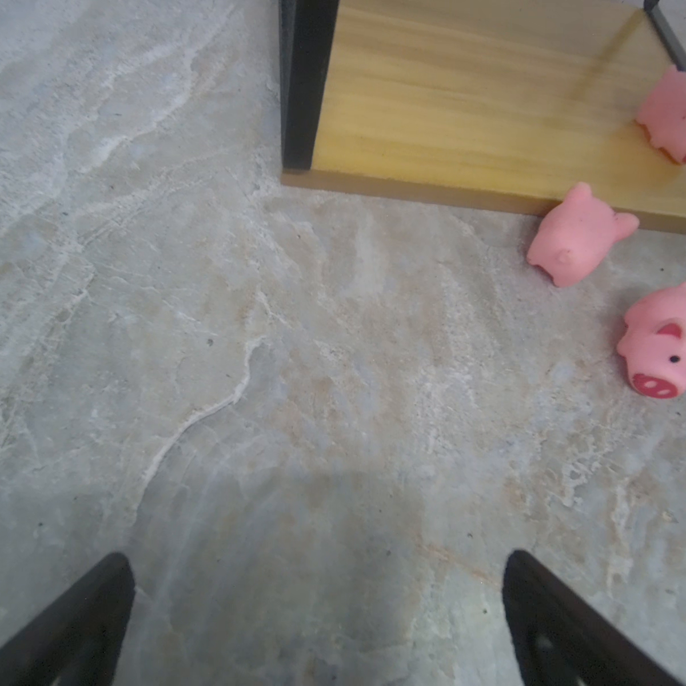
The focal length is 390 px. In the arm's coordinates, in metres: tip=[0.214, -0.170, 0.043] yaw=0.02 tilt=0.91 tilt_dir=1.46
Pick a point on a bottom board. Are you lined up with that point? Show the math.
Bottom board: pixel (462, 107)
Where the gripper would land if lowered vertically: (296, 566)
Error right in the picture ≈ 0.084 m
Error up in the picture ≈ 0.207 m
Picture right, in the arm's axes = (cos(yaw), sin(yaw)) = (cos(0.02), sin(0.02)) = (1.000, 0.020)
Picture up, in the arm's axes = (-sin(yaw), cos(yaw)) = (-0.020, 1.000)
Move = error right × picture right + error up × picture up = 0.084 × (1.000, 0.020) + 0.207 × (-0.020, 1.000) = (0.080, 0.209) m
New position = tip + move = (0.214, -0.170) + (0.080, 0.209) = (0.294, 0.039) m
Distance to move = √(0.080² + 0.209²) = 0.224 m
Lined up (within 0.02 m)? 0.224 ≥ 0.02, so no
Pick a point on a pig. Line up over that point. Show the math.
Pig: pixel (677, 113)
Where the gripper would land if lowered vertically: (296, 566)
Error right in the picture ≈ 0.205 m
Error up in the picture ≈ 0.209 m
Picture right, in the arm's axes = (cos(yaw), sin(yaw)) = (cos(0.02), sin(0.02)) = (1.000, 0.020)
Picture up, in the arm's axes = (-sin(yaw), cos(yaw)) = (-0.020, 1.000)
Move = error right × picture right + error up × picture up = 0.205 × (1.000, 0.020) + 0.209 × (-0.020, 1.000) = (0.201, 0.213) m
New position = tip + move = (0.214, -0.170) + (0.201, 0.213) = (0.415, 0.043) m
Distance to move = √(0.201² + 0.213²) = 0.293 m
Lined up before moving (within 0.02 m)? 0.293 ≥ 0.02, so no
